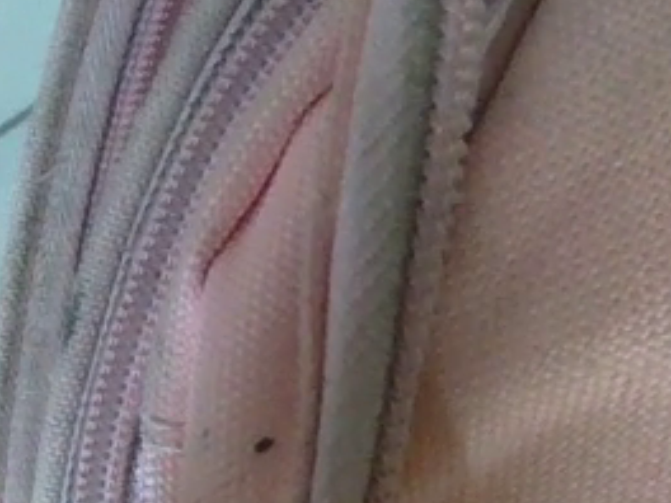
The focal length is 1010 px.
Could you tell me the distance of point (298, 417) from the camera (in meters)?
0.073

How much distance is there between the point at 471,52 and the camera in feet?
0.248

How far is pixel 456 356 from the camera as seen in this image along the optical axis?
0.079 m

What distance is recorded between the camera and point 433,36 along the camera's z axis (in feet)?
0.246

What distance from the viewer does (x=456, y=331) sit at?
79 mm

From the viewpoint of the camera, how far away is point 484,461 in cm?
8.1

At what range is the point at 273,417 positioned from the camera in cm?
7.5

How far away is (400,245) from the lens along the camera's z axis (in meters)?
0.072
